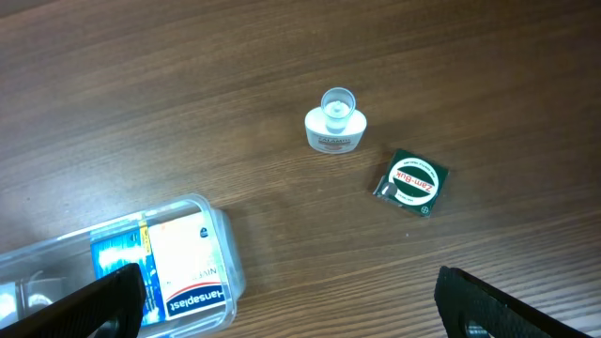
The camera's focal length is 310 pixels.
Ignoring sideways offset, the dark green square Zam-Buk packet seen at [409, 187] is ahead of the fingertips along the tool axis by 245 mm.
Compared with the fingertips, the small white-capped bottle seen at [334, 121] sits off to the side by 33 mm to the right.
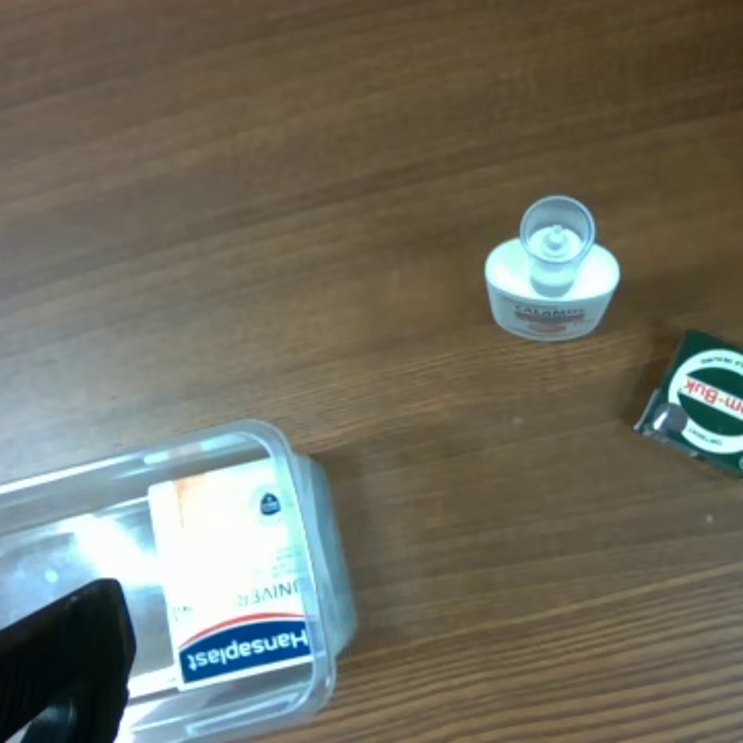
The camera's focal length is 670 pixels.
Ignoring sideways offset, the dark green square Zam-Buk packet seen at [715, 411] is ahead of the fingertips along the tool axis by 246 mm.
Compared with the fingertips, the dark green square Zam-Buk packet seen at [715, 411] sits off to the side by 130 mm to the right.
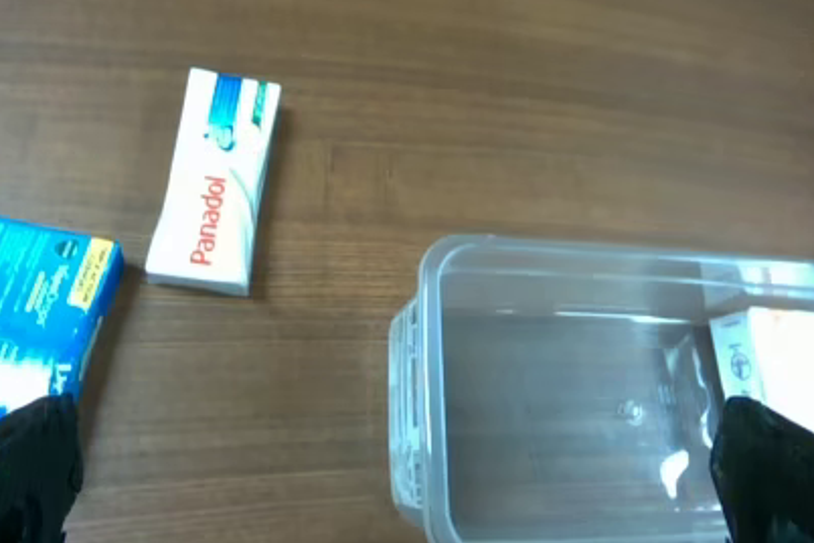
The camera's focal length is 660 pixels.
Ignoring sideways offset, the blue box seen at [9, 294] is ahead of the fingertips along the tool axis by 169 mm.
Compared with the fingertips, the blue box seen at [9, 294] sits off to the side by 173 mm to the left.
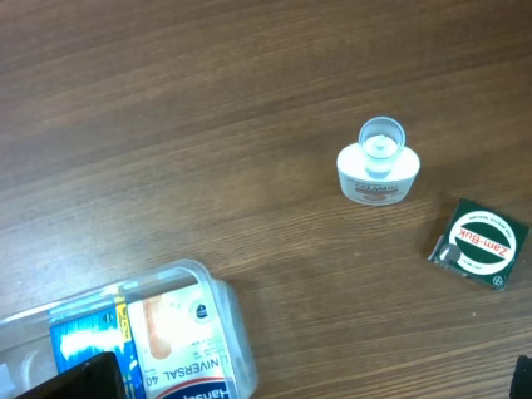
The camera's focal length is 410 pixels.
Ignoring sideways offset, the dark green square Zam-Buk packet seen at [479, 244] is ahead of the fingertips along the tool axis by 247 mm.
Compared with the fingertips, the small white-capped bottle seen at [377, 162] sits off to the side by 33 mm to the right.
